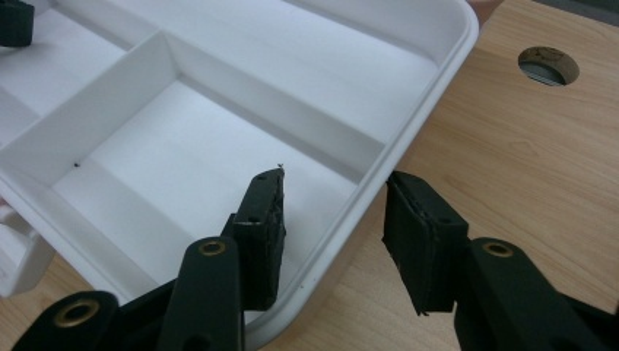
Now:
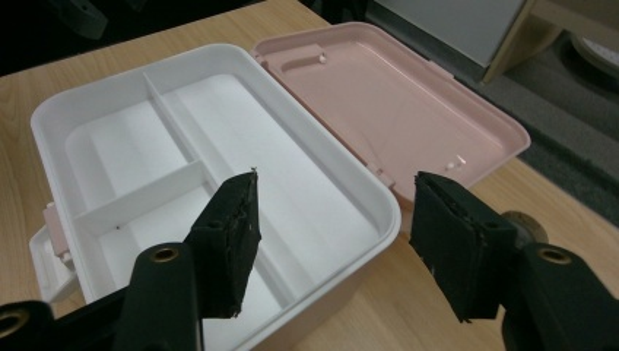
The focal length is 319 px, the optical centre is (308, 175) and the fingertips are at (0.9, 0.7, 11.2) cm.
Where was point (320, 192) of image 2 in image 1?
[341, 42]
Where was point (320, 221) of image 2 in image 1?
[356, 73]
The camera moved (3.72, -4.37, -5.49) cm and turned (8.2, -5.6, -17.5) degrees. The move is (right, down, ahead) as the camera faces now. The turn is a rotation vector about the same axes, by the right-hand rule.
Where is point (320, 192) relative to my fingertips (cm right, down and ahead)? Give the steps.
In image 1: (341, 42)
Lens distortion: small
Corrected for the turn = (341, 42) rotated by (-8.2, 5.6, 17.5) degrees = (401, 110)
Parallax in y = 110 - 192 = -82 px
Pixels from centre = 110 - 175 = -65 px
Depth = (focal length · move down - pixels from centre · move ahead) / parallax = (319 · (-4.37) - (-65) · (-5.49)) / (-82) = (-1394.03 - 356.85) / (-82) = -1750.88 / (-82) = 21.4 cm
Right of the camera = (x - centre x) · depth / focal length = (320 - 308) · 21.4 / 319 = 0.8 cm
Down from the camera = (y - centre y) · depth / focal length = (192 - 175) · 21.4 / 319 = 1.1 cm
From the fingertips = (right, down, depth) - fingertips = (0.8, 1.1, 21.4) - (0.9, 0.7, 11.2) = (-0.1, 0.4, 10.2) cm
Would the fingertips close on that exact spot? no
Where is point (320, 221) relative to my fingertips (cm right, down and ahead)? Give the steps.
In image 1: (356, 73)
Lens distortion: small
Corrected for the turn = (356, 73) rotated by (-8.2, 5.6, 17.5) degrees = (408, 142)
Parallax in x = 408 - 320 = 88 px
Pixels from centre = 408 - 308 = 100 px
Depth = (focal length · move right - pixels from centre · move ahead) / parallax = (319 · 3.72 - 100 · (-5.49)) / 88 = (1186.68 - (-549)) / 88 = 1735.68 / 88 = 19.7 cm
Right of the camera = (x - centre x) · depth / focal length = (320 - 308) · 19.7 / 319 = 0.7 cm
Down from the camera = (y - centre y) · depth / focal length = (221 - 175) · 19.7 / 319 = 2.8 cm
From the fingertips = (right, down, depth) - fingertips = (0.7, 2.8, 19.7) - (0.9, 0.7, 11.2) = (-0.2, 2.1, 8.5) cm
Would the fingertips close on that exact spot? no
